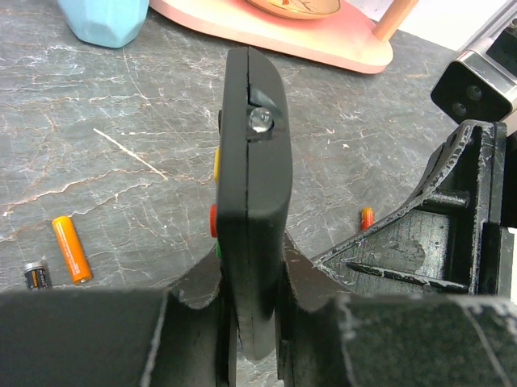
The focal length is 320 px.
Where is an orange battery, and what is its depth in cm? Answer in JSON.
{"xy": [71, 249], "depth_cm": 18.7}
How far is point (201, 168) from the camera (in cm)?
26.7
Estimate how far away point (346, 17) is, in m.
0.493
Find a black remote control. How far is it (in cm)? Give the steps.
Pixel: (252, 154)
Opposite edges: (215, 202), (288, 205)
Span in the image = sqrt((288 - 215)**2 + (205 - 202)**2) = 73 px
Actual span ~ 1.4 cm
Depth = focal length * actual span / span in the image = 320 * 1.4 / 73 = 6.1 cm
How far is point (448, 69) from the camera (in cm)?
17.5
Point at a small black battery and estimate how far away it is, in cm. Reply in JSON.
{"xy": [36, 276], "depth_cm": 17.2}
